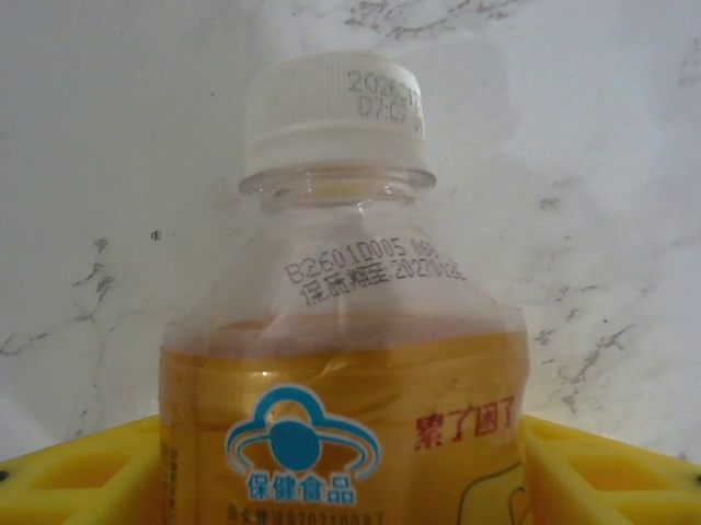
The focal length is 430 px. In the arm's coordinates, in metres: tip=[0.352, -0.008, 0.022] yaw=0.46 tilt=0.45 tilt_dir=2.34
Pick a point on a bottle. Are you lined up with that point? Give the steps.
Bottle: pixel (344, 380)
Spot straight below the gripper: (353, 432)
Offset right in the picture ≈ 0.004 m
Offset up in the picture ≈ 0.021 m
Picture right, in the arm's axes = (cos(yaw), sin(yaw)) = (cos(0.46), sin(0.46)) = (0.896, 0.444)
Picture up, in the arm's axes = (-sin(yaw), cos(yaw)) = (-0.444, 0.896)
Move = offset right × picture right + offset up × picture up = 0.004 × (0.896, 0.444) + 0.021 × (-0.444, 0.896) = (-0.006, 0.021) m
New position = tip + move = (0.352, -0.008) + (-0.006, 0.021) = (0.346, 0.013) m
Length of the move = √((-0.006)² + 0.021²) = 0.022 m
Lined up (within 0.02 m)? 0.022 ≥ 0.02, so no
